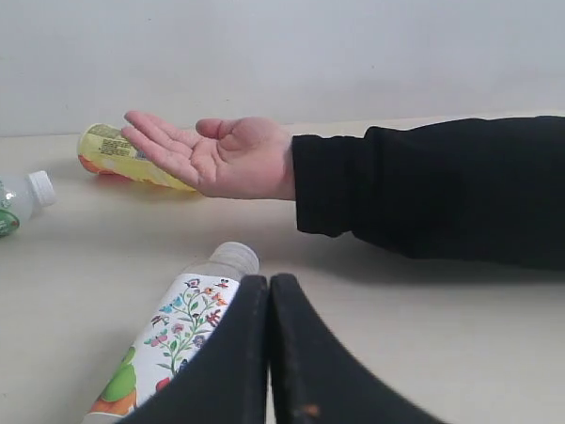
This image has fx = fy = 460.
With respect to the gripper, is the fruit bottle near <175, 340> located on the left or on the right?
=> left
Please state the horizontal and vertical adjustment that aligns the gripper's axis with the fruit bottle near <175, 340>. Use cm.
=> 5.2 centimetres left and 11.2 centimetres down
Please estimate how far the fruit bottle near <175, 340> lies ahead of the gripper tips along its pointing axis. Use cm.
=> 12.5 centimetres
